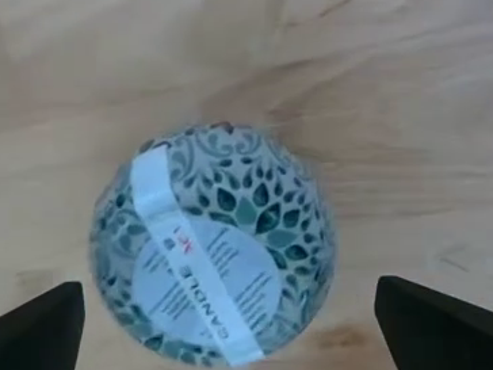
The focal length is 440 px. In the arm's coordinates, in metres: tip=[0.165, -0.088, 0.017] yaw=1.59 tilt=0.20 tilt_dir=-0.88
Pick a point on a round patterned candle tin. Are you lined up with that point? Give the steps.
Round patterned candle tin: at (211, 235)
Where the gripper would land: (226, 293)
Gap right in the image: about -0.004 m
Gap up in the image: about 0.018 m
Image right, in the arm's axes = (cos(yaw), sin(yaw)) = (cos(1.59), sin(1.59)) = (-0.019, 1.000)
Image up, in the arm's axes = (-sin(yaw), cos(yaw)) = (-1.000, -0.019)
Move = gap right * image right + gap up * image up = -0.004 * (-0.019, 1.000) + 0.018 * (-1.000, -0.019) = (-0.018, -0.004) m
Goal = tip + move = (0.165, -0.088) + (-0.018, -0.004) = (0.147, -0.092) m
Distance to move = sqrt((-0.018)^2 + (-0.004)^2) = 0.018 m
Lined up (within 0.02 m)? 0.018 < 0.02, so yes
